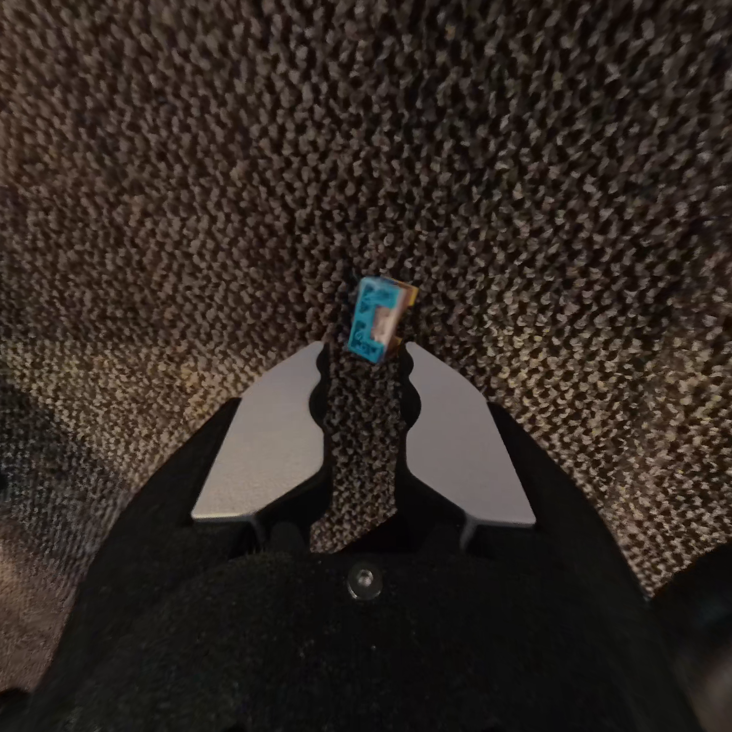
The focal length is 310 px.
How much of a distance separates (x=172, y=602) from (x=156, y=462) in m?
0.21

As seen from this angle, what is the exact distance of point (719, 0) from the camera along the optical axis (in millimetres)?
90

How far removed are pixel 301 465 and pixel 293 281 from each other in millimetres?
101

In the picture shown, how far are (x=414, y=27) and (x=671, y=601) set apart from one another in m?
0.31

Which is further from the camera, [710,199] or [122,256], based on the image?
[122,256]

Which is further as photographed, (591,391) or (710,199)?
(591,391)

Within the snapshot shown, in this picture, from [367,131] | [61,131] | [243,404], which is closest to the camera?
[243,404]

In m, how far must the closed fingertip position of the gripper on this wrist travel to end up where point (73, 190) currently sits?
0.16

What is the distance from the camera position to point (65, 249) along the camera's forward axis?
0.16m

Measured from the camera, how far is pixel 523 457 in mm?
77

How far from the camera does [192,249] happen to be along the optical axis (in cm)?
14.9

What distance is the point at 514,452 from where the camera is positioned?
78mm

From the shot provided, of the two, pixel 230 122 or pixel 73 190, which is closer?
pixel 230 122

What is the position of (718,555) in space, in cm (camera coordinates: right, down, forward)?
(18.8, 10.1, 16.3)

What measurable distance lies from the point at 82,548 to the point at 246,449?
0.36m

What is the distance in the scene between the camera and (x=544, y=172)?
4.48 inches

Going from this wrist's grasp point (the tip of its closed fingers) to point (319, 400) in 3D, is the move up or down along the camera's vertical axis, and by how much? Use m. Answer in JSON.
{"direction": "down", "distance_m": 0.020}

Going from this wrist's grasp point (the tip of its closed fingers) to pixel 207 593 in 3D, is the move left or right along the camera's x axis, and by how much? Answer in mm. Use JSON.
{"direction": "left", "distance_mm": 24}

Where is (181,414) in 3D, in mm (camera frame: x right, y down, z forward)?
(-118, 31, 197)

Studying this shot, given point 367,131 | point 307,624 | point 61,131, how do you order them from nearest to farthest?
point 307,624 < point 367,131 < point 61,131

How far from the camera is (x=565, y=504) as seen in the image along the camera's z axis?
0.07 m

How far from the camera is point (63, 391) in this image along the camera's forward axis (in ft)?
0.68

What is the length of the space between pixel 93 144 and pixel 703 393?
292 millimetres

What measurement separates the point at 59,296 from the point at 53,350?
1.63 inches

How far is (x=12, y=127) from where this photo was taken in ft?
0.46

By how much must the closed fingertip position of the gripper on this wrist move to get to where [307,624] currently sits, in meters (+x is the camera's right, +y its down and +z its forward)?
(-0.008, 0.046, -0.099)

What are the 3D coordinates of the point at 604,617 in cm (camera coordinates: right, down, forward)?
(3.9, 4.1, 5.0)
